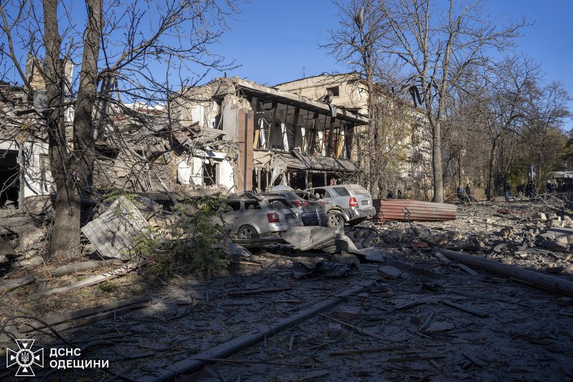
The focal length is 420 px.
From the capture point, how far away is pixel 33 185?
14.6m

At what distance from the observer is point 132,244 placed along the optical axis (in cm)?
803

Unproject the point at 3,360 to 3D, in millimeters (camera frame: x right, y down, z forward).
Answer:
(-2736, 1637, 4016)

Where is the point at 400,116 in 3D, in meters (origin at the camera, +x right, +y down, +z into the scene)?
(8.61, -5.66, 31.52)

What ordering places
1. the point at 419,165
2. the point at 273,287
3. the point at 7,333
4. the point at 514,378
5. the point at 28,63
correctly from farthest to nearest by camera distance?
the point at 419,165 > the point at 28,63 > the point at 273,287 > the point at 7,333 > the point at 514,378

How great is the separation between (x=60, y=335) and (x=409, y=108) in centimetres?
3017

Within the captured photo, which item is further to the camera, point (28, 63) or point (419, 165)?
point (419, 165)

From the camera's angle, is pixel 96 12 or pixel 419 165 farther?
pixel 419 165

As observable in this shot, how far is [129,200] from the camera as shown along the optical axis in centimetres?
799

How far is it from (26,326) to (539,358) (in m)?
5.48

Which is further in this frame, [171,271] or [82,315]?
[171,271]

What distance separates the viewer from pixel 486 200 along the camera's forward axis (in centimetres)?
3438

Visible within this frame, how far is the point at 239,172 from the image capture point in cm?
2323

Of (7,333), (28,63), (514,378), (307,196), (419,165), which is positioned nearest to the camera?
(514,378)

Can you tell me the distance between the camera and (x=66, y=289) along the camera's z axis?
20.9 ft

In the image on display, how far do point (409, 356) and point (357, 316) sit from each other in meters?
1.37

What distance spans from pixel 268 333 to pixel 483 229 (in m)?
12.6

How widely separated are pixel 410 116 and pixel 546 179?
2625cm

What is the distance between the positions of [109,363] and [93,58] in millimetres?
6510

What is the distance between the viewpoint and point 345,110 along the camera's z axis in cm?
3206

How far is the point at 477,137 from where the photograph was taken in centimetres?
4500

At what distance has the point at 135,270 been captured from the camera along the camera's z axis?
7578 mm

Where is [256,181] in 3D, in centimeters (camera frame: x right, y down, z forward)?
(-187, -61, 2564)
